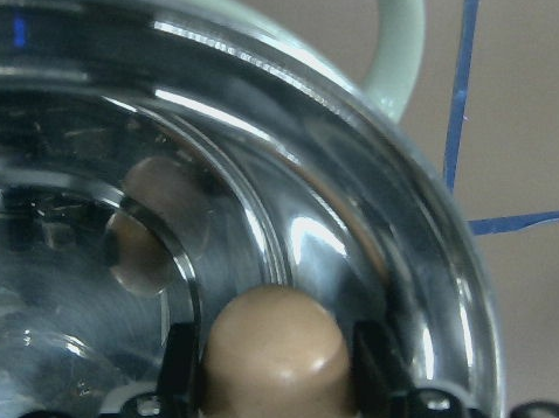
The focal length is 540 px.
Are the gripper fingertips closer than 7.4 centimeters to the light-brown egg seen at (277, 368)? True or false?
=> true
